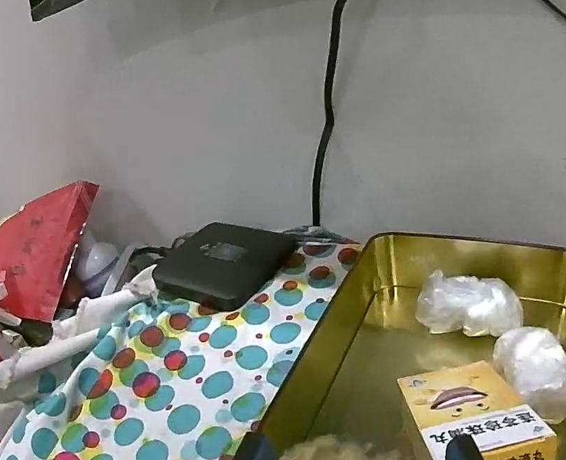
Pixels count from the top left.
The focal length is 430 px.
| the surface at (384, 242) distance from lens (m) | 0.31 |
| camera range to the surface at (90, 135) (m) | 0.50 |
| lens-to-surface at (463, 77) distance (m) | 0.31 |
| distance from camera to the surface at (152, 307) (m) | 0.38 |
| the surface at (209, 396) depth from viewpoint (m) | 0.28 |
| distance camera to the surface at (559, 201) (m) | 0.31 |
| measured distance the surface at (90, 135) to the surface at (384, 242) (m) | 0.39 |
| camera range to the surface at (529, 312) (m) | 0.27 |
